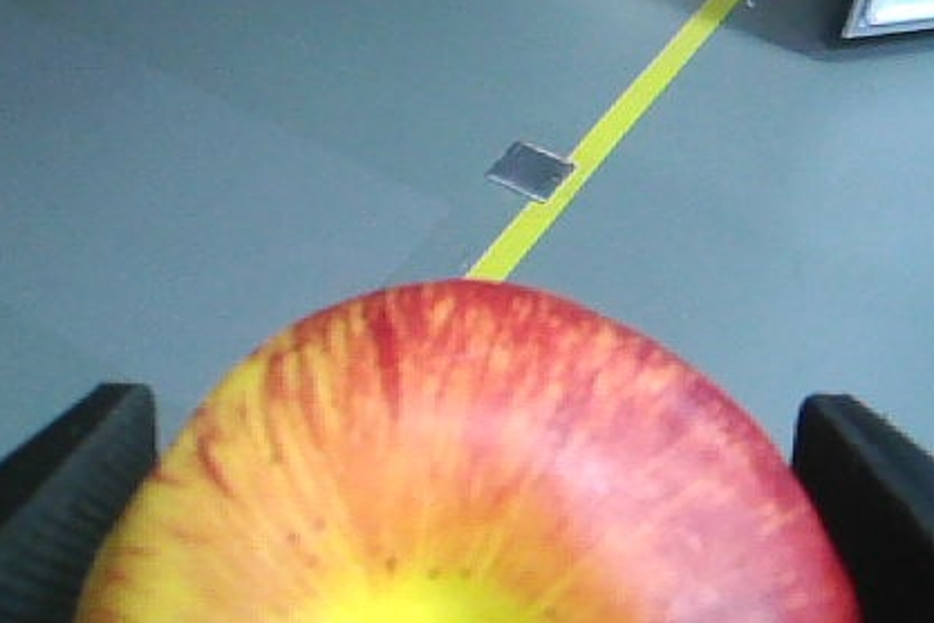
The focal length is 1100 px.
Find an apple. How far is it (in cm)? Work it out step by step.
Pixel: (462, 529)
Opposite edges: (119, 523), (818, 523)
Size in pixels = 818 - 119 = 699 px
True size ≈ 6.1 cm
Depth = focal length · true size / size in pixels = 1100 · 6.1 / 699 = 9.6 cm
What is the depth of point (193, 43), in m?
2.08
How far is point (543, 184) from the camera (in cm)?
183.1
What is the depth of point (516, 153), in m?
1.89
